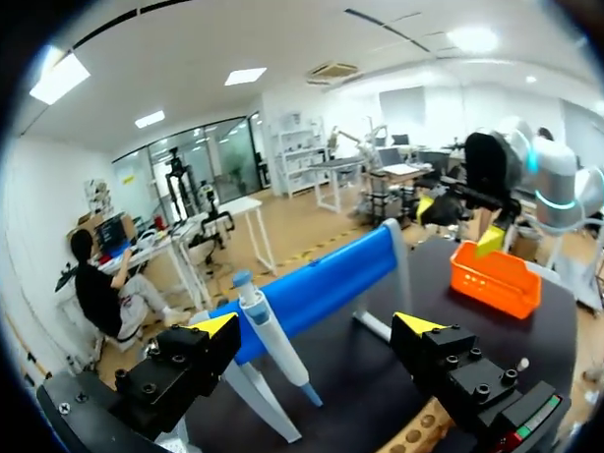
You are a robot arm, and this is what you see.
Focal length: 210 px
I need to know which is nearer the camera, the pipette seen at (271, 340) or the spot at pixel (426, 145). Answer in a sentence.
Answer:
Of the pipette seen at (271, 340) and the spot at pixel (426, 145), the lower depth value goes to the pipette seen at (271, 340).
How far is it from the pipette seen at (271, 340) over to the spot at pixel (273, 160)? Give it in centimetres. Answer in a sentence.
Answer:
Taking depth into account, the pipette seen at (271, 340) and the spot at pixel (273, 160) are 485.4 centimetres apart.
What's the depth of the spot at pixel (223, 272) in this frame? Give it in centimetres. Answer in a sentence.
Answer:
The spot at pixel (223, 272) has a depth from the camera of 224.7 centimetres.
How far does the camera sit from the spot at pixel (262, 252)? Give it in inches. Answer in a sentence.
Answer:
The camera is separated from the spot at pixel (262, 252) by 100.2 inches.
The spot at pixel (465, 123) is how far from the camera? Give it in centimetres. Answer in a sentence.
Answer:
The estimated depth of the spot at pixel (465, 123) from the camera is 329.1 centimetres.
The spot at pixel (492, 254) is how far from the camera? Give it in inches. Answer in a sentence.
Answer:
The depth of the spot at pixel (492, 254) is 16.3 inches.
